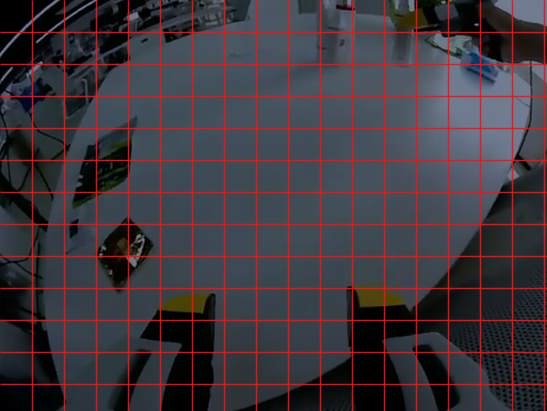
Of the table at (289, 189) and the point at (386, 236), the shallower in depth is the point at (386, 236).
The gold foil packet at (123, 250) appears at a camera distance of 18.1 centimetres.
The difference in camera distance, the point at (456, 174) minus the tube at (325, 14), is -8.7 centimetres.
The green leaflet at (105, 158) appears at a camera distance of 26.4 centimetres.
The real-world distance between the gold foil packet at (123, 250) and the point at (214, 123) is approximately 19.5 centimetres.
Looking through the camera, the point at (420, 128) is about 24.5 centimetres away.
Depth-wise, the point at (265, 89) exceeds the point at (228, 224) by 12.9 centimetres.
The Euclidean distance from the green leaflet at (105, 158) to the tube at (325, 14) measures 44.8 centimetres.
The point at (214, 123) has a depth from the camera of 27.6 centimetres.
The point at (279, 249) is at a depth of 17.4 centimetres.
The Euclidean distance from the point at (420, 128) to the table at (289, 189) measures 21.2 centimetres.
